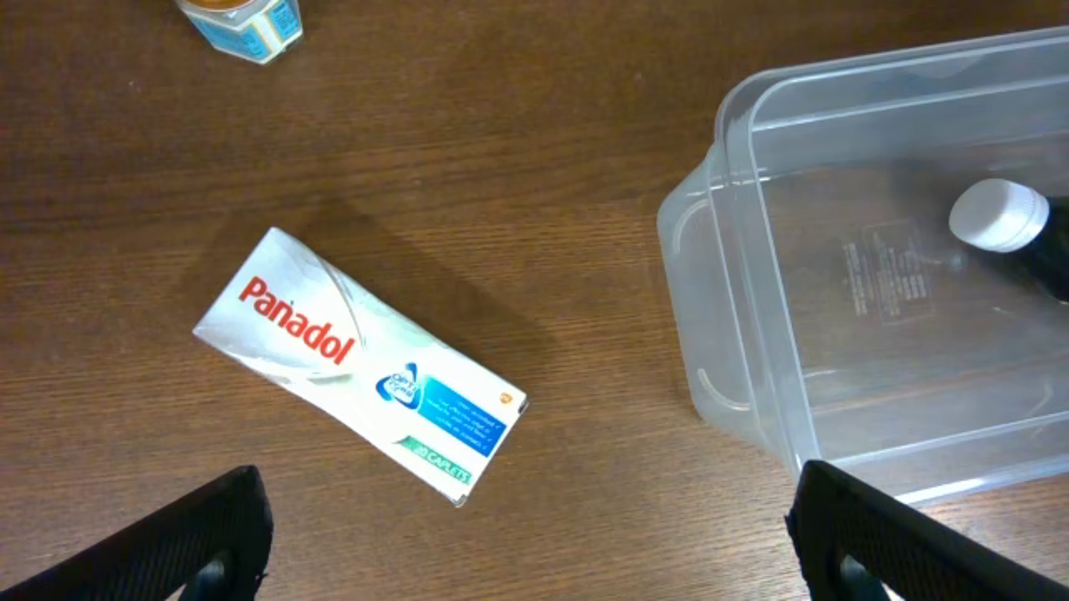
### Would you mind estimating how wide the white Panadol box near (294, 319) is?
a: 0.064 m
b: 0.045 m
c: 0.093 m
b: 0.045 m

### Looking at this picture, how long is the white Panadol box near (294, 319)?
a: 0.184 m
b: 0.119 m
c: 0.286 m
d: 0.445 m
b: 0.119 m

### Between the white Panadol box near (294, 319) and the dark bottle near (1008, 219), what's closest to the camera?
a: the dark bottle
b: the white Panadol box
b: the white Panadol box

### Can you estimate how far the dark bottle near (1008, 219) is from the white Panadol box near (294, 319)?
a: 0.304 m
b: 0.574 m
c: 0.161 m
a: 0.304 m

